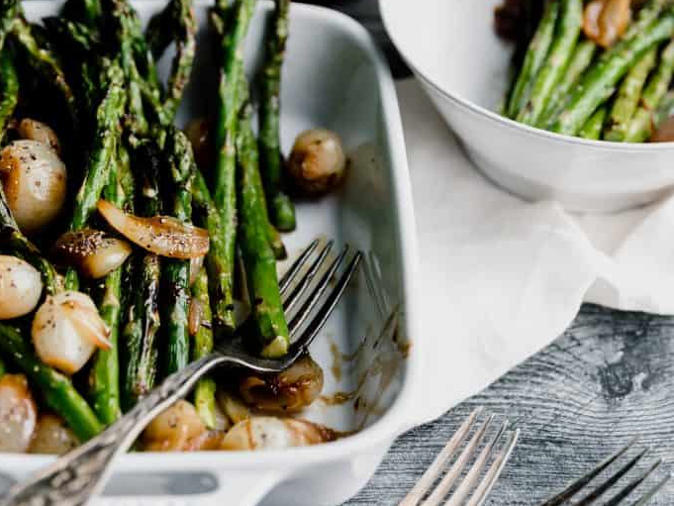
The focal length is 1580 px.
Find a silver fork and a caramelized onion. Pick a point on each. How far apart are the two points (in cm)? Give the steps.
Silver fork: pixel (101, 452), depth ≈ 49.6 cm
Caramelized onion: pixel (274, 434), depth ≈ 53.3 cm
Gap across the image ≈ 5.4 cm
Depth gap = 53.3 − 49.6 = 3.7 cm
Total distance = √(gap across the image² + depth gap²) = √(5.4² + 3.7²) = 6.5 cm
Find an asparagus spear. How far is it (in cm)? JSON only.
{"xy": [232, 126], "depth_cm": 64.4}
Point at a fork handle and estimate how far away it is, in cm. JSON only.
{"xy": [93, 458], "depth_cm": 49.4}
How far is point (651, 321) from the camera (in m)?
0.63
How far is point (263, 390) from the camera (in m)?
0.57
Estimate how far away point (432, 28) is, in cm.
69.8
